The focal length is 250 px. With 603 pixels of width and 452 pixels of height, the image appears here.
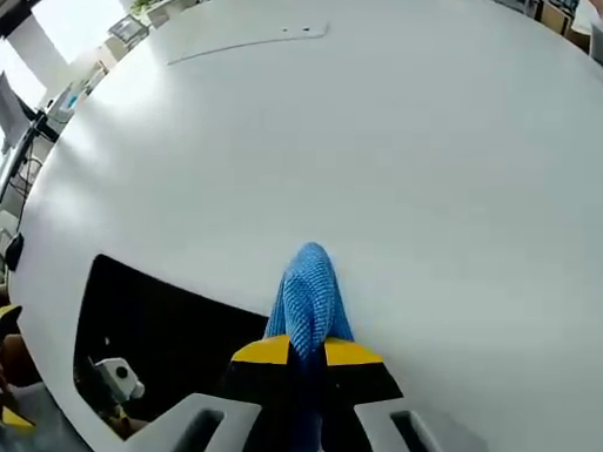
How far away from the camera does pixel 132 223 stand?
0.19m

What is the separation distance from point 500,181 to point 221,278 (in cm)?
21.7

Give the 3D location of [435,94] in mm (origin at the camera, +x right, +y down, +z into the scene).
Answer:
(129, -125, 187)

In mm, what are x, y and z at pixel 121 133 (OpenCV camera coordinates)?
(-254, -133, 265)

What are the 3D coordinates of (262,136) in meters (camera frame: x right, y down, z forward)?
(-0.032, -0.075, 0.196)

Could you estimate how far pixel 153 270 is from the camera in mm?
164

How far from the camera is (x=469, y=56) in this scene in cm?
20.9

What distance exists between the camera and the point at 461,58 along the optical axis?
0.21m

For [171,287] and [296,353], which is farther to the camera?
[171,287]

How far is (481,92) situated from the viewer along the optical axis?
182 millimetres

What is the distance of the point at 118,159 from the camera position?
0.784ft

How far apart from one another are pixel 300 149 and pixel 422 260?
11.8 cm

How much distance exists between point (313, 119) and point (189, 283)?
16.1cm

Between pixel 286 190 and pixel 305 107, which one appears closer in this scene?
pixel 286 190

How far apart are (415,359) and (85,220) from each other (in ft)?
1.14

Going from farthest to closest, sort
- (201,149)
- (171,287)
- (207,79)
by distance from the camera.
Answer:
(207,79), (201,149), (171,287)

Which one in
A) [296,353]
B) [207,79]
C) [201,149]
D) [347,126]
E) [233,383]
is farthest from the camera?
[207,79]

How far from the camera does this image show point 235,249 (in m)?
0.16

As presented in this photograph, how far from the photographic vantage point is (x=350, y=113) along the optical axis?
0.625ft

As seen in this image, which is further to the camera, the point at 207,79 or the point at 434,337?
the point at 207,79

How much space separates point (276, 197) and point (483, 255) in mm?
146

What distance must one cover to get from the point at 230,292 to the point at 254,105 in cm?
17.5

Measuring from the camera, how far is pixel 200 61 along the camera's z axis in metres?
0.30
